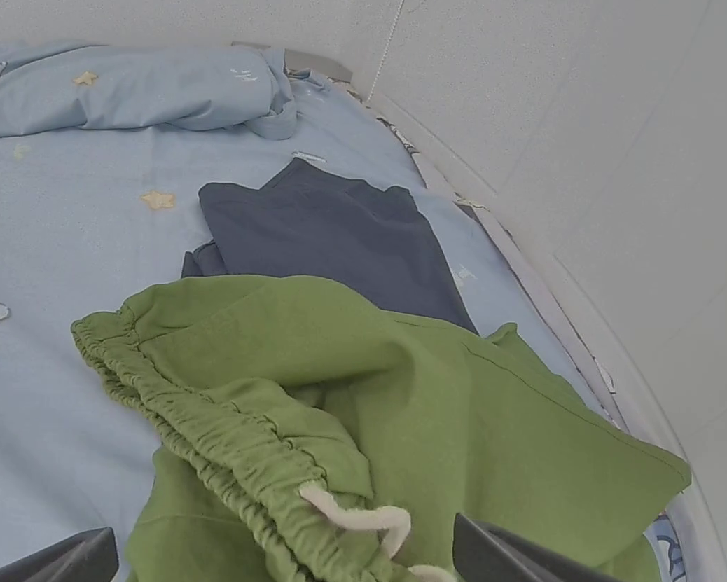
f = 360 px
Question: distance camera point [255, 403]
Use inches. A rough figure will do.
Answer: ~5 in.

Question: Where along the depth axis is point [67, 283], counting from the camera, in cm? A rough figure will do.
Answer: ~20 cm.

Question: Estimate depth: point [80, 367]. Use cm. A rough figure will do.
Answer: ~16 cm.

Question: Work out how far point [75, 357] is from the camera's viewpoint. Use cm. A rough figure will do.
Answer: ~17 cm.

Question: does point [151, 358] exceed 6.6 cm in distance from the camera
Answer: Yes.

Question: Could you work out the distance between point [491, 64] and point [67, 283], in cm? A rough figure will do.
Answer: ~63 cm.

